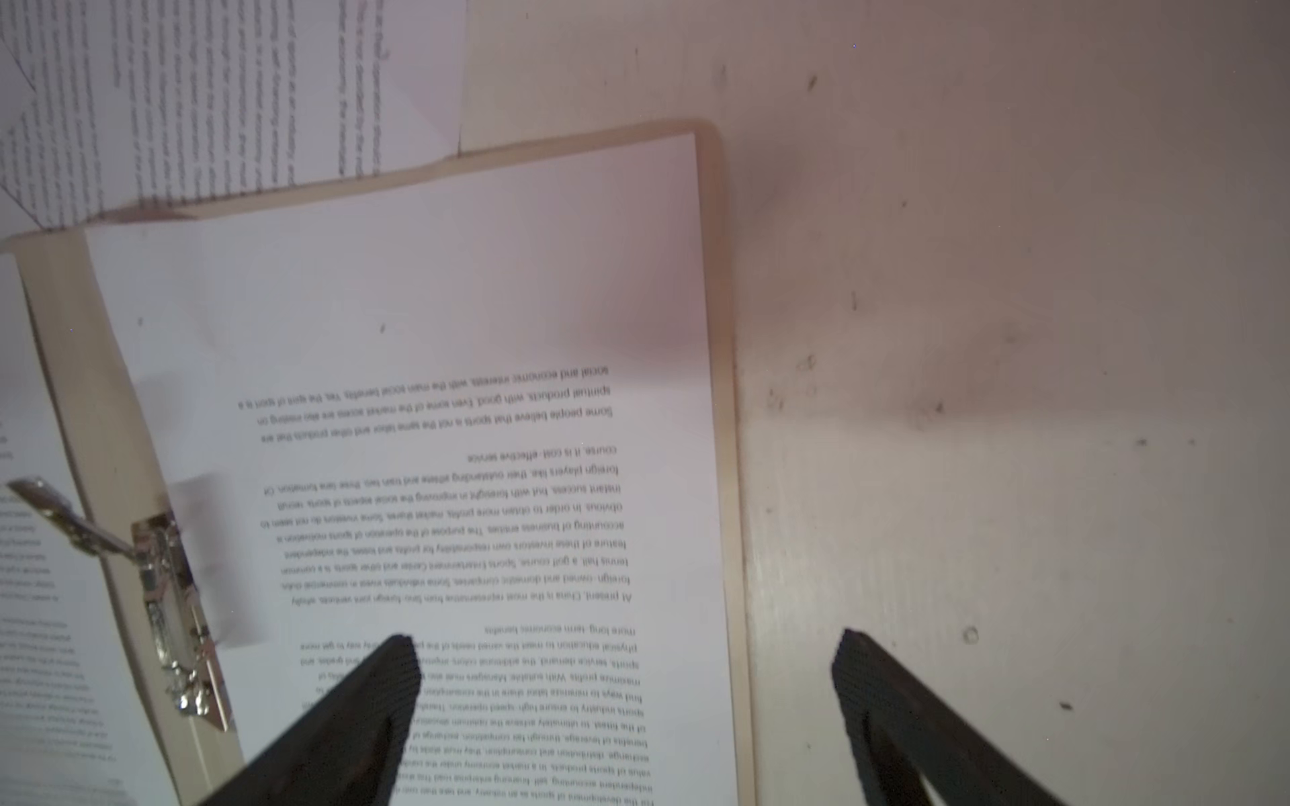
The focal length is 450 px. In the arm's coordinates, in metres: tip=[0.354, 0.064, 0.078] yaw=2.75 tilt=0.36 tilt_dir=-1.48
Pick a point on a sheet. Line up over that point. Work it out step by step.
Sheet: at (101, 745)
Where the gripper would land: (650, 525)
Gap right in the picture ~ -0.272 m
Gap up in the picture ~ -0.128 m
Picture right, in the arm's axes = (cos(yaw), sin(yaw)) = (cos(2.75), sin(2.75)) = (-0.924, 0.382)
Picture up, in the arm's axes = (-sin(yaw), cos(yaw)) = (-0.382, -0.924)
Move = gap right * picture right + gap up * picture up = -0.272 * (-0.924, 0.382) + (-0.128) * (-0.382, -0.924) = (0.300, 0.014) m
Target = tip + move = (0.354, 0.064) + (0.300, 0.014) = (0.654, 0.078) m
Distance to move = sqrt(0.300**2 + 0.014**2) = 0.300 m
Lined up already (within 0.02 m)? 0.300 >= 0.02, so no
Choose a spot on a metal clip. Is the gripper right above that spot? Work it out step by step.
Metal clip: at (181, 636)
Where the gripper would land: (650, 525)
Gap right in the picture ~ -0.196 m
Gap up in the picture ~ -0.056 m
Picture right, in the arm's axes = (cos(yaw), sin(yaw)) = (cos(2.75), sin(2.75)) = (-0.924, 0.382)
Picture up, in the arm's axes = (-sin(yaw), cos(yaw)) = (-0.382, -0.924)
Move = gap right * picture right + gap up * picture up = -0.196 * (-0.924, 0.382) + (-0.056) * (-0.382, -0.924) = (0.202, -0.023) m
Target = tip + move = (0.354, 0.064) + (0.202, -0.023) = (0.556, 0.041) m
Distance to move = sqrt(0.202**2 + (-0.023)**2) = 0.203 m
Lined up (within 0.02 m)? 0.203 >= 0.02, so no
